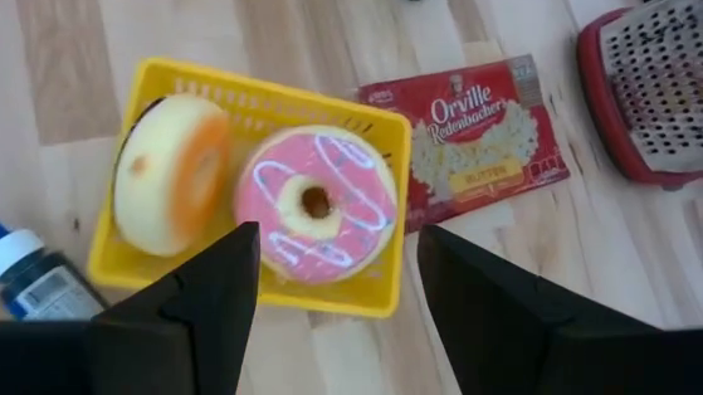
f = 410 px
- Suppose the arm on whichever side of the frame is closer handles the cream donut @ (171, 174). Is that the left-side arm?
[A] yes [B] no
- A
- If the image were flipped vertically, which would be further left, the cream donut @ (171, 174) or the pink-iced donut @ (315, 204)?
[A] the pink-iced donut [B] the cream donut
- B
